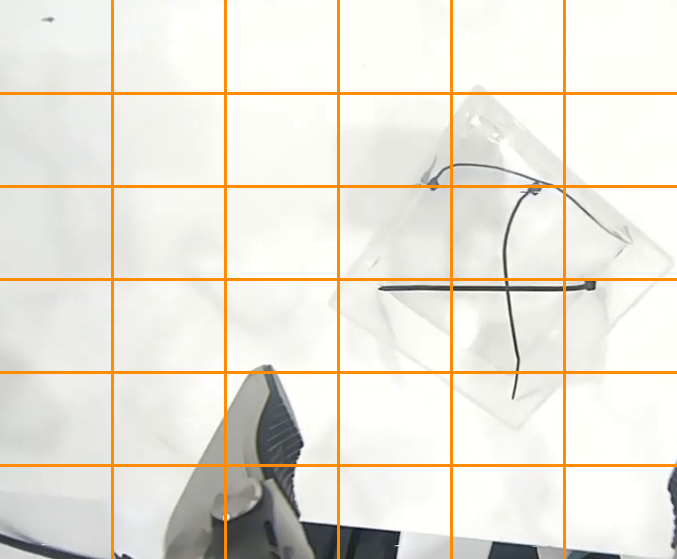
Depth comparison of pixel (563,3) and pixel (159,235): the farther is pixel (159,235).
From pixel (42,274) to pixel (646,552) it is 0.35 m.
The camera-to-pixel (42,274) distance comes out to 0.26 m.
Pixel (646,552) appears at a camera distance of 0.21 m.
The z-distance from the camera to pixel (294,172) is 0.21 m.
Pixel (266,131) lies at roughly 0.21 m from the camera.
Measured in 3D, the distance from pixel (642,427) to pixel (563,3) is 0.20 m.
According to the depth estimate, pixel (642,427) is 0.19 m from the camera.
